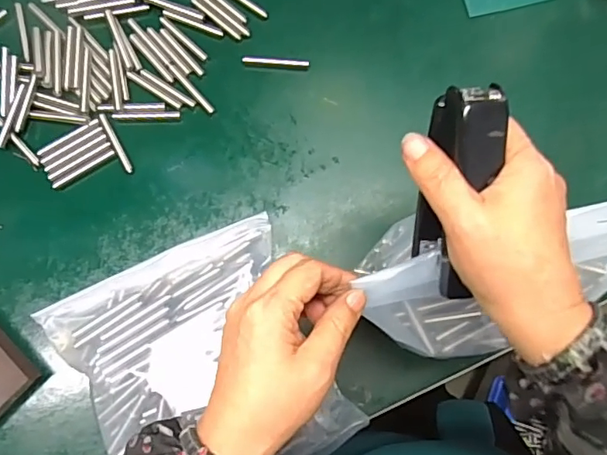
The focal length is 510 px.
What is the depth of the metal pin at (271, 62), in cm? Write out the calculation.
Edges: (241, 60), (309, 65)
True size: about 6.1 cm
Size in the image = sqrt((309 - 241)^2 + (65 - 60)^2) = 68 px
Depth = focal length * true size / size in the image = 510 * 6.1 / 68 = 45.8 cm
